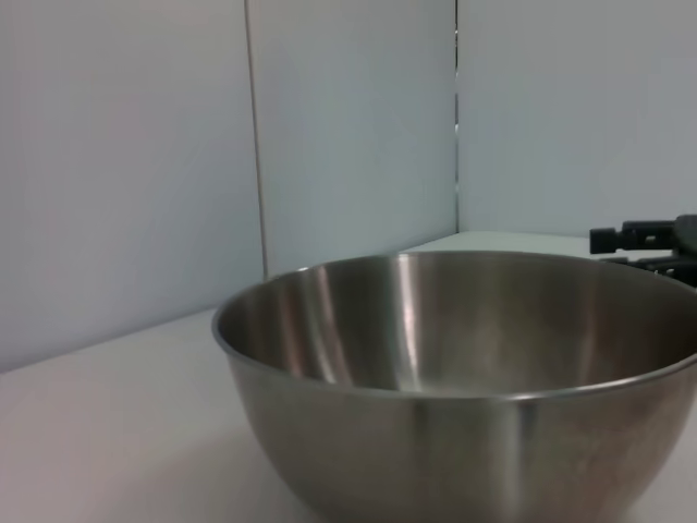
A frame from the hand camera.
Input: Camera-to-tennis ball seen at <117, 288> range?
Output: There isn't a tennis ball in this view.
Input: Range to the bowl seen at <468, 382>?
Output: 39.4 centimetres
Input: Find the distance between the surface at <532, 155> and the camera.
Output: 90.1 centimetres
